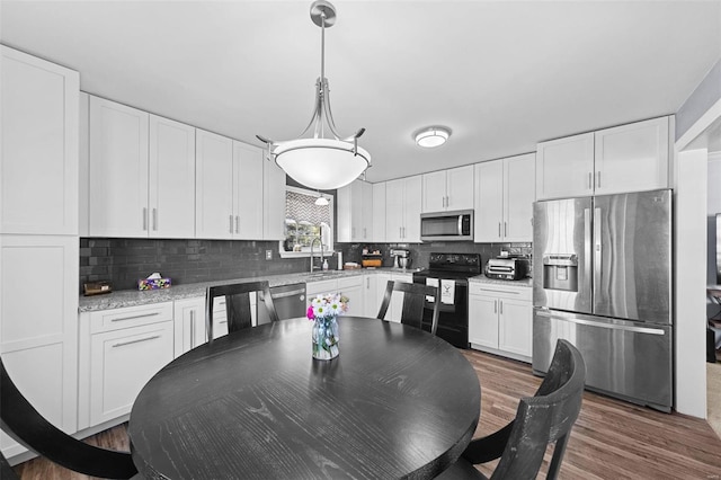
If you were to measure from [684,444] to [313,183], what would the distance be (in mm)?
3014

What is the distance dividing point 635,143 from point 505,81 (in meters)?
1.58

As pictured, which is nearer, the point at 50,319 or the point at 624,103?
the point at 50,319

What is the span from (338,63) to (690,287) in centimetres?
315

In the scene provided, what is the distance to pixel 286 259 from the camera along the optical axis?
3.97 m

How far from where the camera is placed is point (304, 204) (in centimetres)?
426

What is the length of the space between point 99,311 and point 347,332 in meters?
1.72

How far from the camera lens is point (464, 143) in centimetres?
316

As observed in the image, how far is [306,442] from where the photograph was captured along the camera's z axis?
2.61ft

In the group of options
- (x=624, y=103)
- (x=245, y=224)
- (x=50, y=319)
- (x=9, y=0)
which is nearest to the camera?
(x=9, y=0)

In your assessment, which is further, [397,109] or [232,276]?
[232,276]

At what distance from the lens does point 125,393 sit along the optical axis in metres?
2.09

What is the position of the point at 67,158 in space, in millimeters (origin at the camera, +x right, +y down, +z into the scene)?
(-1904, -530, 1884)

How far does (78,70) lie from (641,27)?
3.32 metres

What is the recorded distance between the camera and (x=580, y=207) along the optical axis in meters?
2.73

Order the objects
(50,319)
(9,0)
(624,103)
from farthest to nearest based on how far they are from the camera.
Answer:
1. (624,103)
2. (50,319)
3. (9,0)

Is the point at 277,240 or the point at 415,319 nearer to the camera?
the point at 415,319

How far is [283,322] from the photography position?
6.46ft

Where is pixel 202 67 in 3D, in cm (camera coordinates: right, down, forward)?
(-100, -109, 183)

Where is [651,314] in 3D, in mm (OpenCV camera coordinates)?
(2416, 621, 2408)

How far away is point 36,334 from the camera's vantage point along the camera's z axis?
176 cm

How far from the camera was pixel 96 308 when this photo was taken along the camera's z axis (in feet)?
6.46

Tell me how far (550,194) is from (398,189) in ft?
7.19
